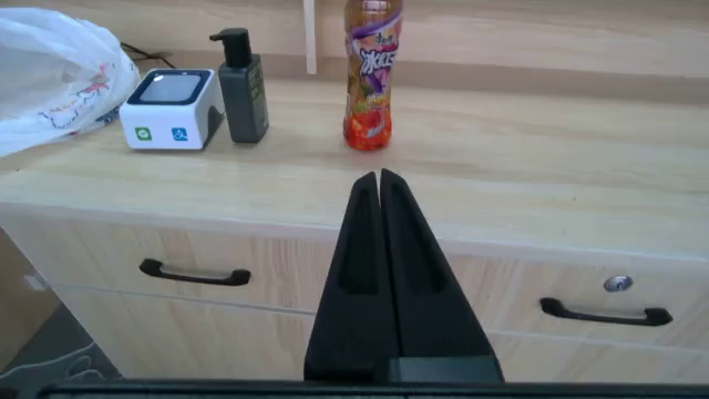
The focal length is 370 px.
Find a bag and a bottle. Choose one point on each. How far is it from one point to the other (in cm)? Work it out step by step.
Bag: pixel (70, 77), depth: about 63.2 cm
Bottle: pixel (239, 70), depth: about 41.6 cm
Difference across the image: about 36.8 cm
Depth difference = 63.2 - 41.6 = 21.6 cm
Straight-line distance = sqrt(difference across the image^2 + depth difference^2) = sqrt(36.8^2 + 21.6^2) = 42.7 cm
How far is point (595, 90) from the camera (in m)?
0.623
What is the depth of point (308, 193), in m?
0.408
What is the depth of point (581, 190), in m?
0.411
